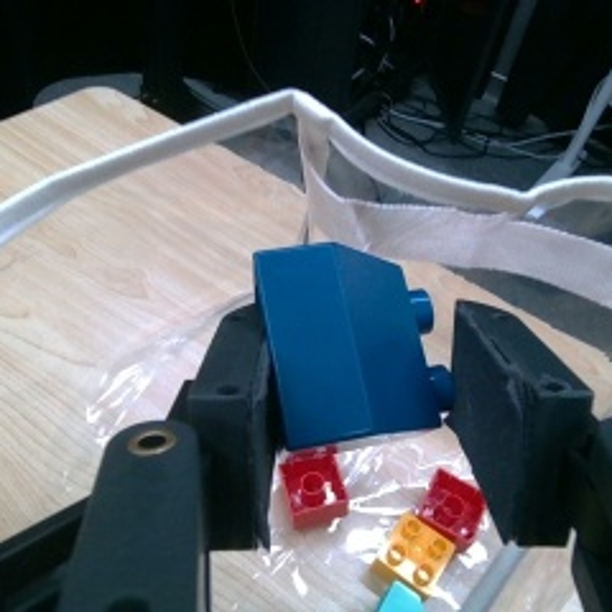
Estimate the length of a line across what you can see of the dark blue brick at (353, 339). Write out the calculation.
Actual size ≈ 3.3 cm
Opposite edges: (334, 244), (372, 434)
Size in the image = √((372 - 334)² + (434 - 244)²) = 194 px
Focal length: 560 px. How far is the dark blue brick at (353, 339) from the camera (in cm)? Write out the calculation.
Depth = focal length · actual size / size in the image = 560 · 3.3 / 194 = 9.5 cm
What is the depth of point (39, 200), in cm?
17.7
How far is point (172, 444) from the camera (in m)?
0.068
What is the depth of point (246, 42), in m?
1.569
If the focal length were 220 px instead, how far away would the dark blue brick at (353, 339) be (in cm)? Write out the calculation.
Depth = focal length · actual size / size in the image = 220 · 3.3 / 194 = 3.7 cm
